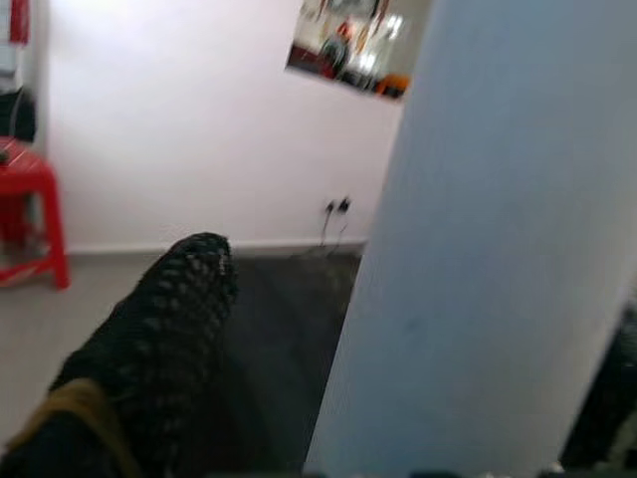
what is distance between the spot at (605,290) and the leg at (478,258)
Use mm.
18
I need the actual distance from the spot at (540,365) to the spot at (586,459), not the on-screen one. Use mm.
25
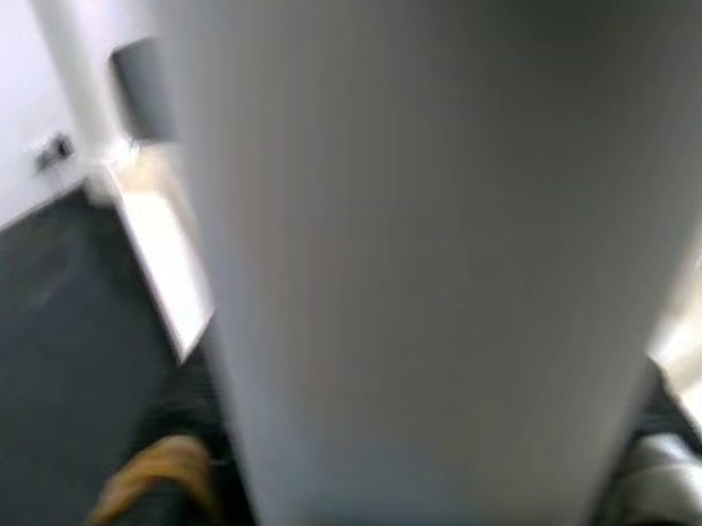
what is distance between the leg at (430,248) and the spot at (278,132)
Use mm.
16
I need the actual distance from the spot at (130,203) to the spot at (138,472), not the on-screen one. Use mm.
353
